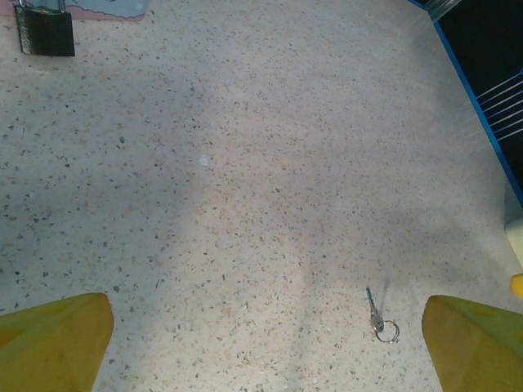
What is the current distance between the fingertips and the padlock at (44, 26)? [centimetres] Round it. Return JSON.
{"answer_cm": 23}
